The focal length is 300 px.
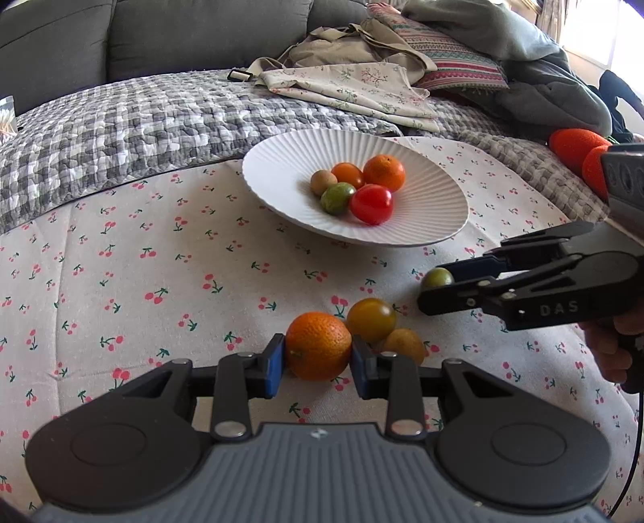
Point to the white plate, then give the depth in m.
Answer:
[281,177], 0.272 m

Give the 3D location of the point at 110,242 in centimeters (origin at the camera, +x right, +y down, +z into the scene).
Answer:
(-18.3, -2.4, 21.6)

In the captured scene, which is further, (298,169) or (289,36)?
(289,36)

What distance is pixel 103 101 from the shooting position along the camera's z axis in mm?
345

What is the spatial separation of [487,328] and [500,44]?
0.741 m

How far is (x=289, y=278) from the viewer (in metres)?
0.213

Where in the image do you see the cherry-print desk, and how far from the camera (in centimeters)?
(120, 262), 20.3 centimeters

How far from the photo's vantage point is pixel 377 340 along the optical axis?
0.173 metres

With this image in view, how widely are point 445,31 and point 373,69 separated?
0.314 metres

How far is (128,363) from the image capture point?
0.492 ft

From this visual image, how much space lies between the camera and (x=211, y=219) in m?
0.250

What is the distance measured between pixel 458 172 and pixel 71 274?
48.2cm

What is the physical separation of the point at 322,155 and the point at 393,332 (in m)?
0.223

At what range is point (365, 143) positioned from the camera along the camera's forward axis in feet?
1.096

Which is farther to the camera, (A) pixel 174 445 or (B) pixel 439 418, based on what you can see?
(B) pixel 439 418

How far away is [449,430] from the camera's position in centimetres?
5.6

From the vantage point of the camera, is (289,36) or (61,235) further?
(289,36)

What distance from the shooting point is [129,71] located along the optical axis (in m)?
0.526

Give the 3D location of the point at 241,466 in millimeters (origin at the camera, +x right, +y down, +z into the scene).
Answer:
(-15, 38, 47)
